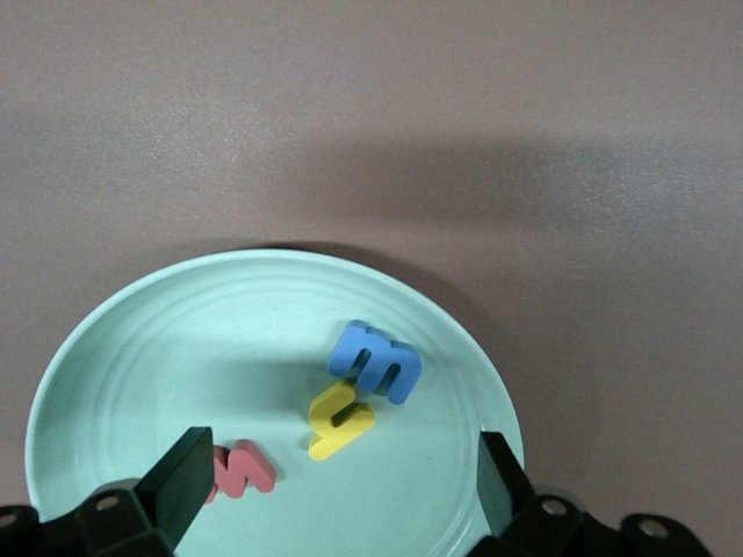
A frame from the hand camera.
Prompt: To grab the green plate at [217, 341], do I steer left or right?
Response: Left.

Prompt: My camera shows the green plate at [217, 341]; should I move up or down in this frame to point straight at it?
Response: Up.

